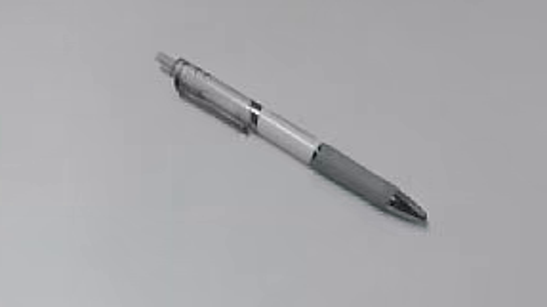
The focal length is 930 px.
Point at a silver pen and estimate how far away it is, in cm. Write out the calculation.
Location: (199, 86)
Opposite edges: (159, 64), (426, 219)
Size in the image = √((426 - 159)² + (219 - 64)²) = 309 px
Actual size ≈ 14.4 cm
Distance = focal length · actual size / size in the image = 930 · 14.4 / 309 = 43.3 cm
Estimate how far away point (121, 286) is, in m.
0.389
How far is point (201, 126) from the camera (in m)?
0.424
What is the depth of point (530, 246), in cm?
38.2
